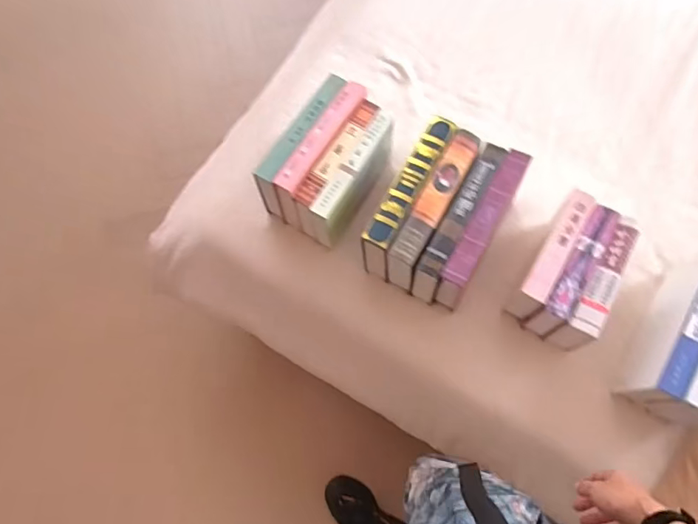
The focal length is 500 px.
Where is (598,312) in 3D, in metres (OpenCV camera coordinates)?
(0.404, 0.083, 0.805)

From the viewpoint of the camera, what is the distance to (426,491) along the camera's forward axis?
75.5cm

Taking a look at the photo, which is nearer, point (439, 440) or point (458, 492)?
point (458, 492)

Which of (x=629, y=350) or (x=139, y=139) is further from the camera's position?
(x=139, y=139)

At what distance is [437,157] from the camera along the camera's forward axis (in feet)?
2.915

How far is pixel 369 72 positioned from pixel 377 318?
56.3 centimetres

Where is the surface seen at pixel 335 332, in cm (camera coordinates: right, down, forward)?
(-2.9, 15.5, 109.2)

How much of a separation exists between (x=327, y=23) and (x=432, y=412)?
0.961m

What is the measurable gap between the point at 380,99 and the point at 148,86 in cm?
116.6

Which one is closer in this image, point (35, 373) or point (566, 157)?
point (566, 157)

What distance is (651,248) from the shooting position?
3.276ft

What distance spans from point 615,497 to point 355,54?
1.029m

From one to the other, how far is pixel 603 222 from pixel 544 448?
435mm

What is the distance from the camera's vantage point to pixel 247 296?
1.087m

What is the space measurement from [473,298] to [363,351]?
0.870 feet

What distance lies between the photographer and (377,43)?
3.944 feet

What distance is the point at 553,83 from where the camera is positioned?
1.131 metres

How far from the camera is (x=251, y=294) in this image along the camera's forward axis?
108.4 centimetres

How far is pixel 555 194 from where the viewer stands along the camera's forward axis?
3.375 feet

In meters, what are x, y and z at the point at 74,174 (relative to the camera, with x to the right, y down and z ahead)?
(-1.099, -0.347, 2.035)

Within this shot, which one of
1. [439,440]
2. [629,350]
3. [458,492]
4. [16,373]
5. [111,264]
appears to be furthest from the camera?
[111,264]

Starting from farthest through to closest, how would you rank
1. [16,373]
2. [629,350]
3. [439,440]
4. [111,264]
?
[111,264], [16,373], [439,440], [629,350]

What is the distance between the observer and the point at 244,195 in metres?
1.076
